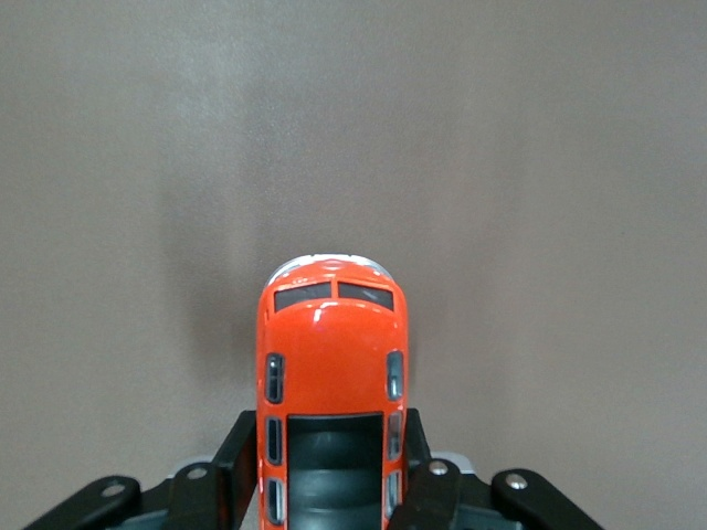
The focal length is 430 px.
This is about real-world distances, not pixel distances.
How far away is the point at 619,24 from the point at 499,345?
0.145m

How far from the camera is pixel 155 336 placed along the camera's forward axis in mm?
165

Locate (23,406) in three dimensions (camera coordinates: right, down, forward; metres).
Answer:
(-0.126, 0.052, 0.160)

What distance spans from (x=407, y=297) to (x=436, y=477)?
0.255 feet

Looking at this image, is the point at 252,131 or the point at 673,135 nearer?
the point at 252,131

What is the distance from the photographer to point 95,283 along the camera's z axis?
16.1 cm

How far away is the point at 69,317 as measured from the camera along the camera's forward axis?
0.527ft

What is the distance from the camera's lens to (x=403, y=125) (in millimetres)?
172

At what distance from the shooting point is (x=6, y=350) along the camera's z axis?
0.158 meters

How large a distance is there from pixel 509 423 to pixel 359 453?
0.300 ft

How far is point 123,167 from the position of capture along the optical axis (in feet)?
0.525

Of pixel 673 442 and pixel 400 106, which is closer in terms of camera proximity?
pixel 400 106

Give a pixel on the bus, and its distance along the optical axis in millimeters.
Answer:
[333,332], 121 millimeters

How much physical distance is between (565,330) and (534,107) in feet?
0.315

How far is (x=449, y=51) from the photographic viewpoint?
17.2 cm

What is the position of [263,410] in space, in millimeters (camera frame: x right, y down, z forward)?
(-27, 40, 123)

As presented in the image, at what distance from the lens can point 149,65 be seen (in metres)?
0.159
